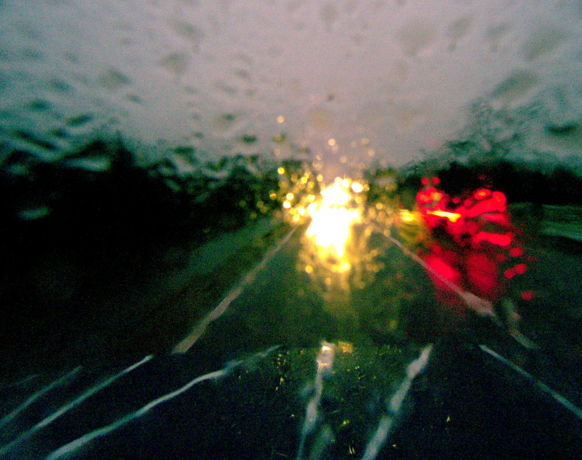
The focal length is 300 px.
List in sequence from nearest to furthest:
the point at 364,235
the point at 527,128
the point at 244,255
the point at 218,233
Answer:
the point at 244,255 < the point at 364,235 < the point at 218,233 < the point at 527,128

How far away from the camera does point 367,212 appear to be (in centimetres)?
2250

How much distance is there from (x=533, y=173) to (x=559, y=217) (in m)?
6.92

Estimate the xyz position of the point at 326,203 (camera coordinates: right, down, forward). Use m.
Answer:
(3.27, -2.36, 26.52)

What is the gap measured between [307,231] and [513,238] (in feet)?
25.1

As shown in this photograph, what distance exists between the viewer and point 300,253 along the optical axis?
8427mm

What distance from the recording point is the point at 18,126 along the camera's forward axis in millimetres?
7142

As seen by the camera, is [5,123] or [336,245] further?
[336,245]

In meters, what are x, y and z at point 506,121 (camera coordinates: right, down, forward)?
(19.46, -9.63, 23.89)

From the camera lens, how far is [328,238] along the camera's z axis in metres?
10.5

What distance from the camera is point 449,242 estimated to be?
23.9 feet

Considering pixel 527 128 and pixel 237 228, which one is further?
pixel 527 128

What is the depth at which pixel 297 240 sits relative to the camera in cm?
1051

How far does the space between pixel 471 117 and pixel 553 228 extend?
13913 millimetres

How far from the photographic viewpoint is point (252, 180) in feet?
84.0

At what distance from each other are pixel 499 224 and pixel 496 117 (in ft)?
76.6

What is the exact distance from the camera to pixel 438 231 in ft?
25.5

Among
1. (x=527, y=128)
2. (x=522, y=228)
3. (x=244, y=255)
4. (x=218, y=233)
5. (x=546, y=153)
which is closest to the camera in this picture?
(x=522, y=228)

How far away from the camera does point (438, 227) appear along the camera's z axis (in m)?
7.88

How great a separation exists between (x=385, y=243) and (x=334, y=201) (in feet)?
63.2

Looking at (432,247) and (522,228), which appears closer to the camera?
(522,228)

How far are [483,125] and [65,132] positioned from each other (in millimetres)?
30171

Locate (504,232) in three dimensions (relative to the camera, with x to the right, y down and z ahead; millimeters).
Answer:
(4919, 89, 6404)
